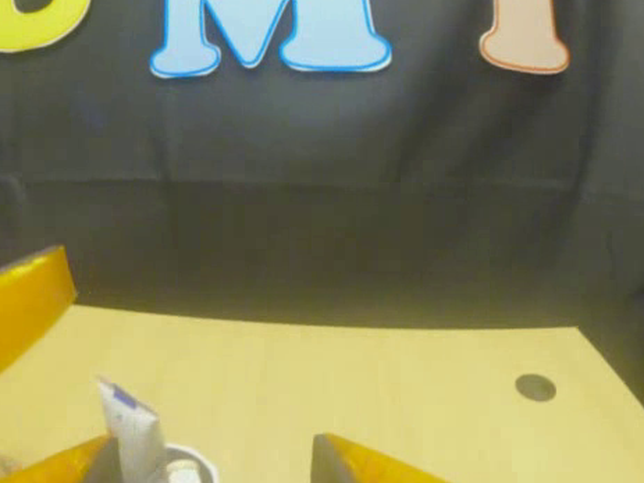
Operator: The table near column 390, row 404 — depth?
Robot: 42.8 centimetres.
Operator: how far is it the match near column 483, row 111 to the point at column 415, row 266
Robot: No match visible.
